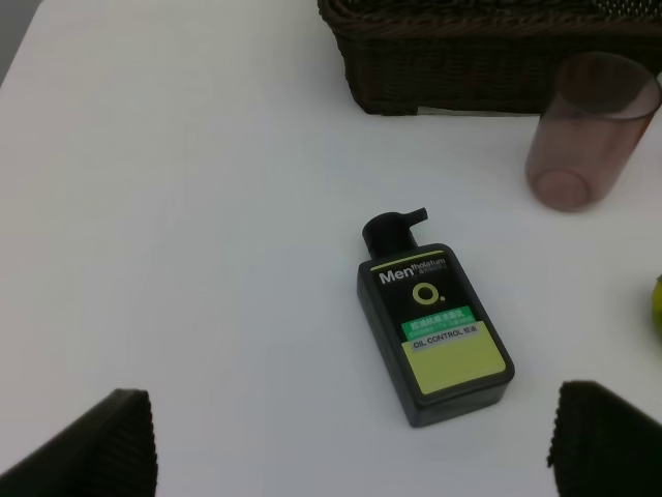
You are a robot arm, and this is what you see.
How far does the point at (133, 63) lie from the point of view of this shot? about 0.589 m
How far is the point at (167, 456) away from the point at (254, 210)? about 0.192 m
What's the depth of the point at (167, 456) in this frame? about 0.369 m
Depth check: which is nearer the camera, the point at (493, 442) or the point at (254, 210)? the point at (493, 442)
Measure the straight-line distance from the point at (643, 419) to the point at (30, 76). about 0.607 m
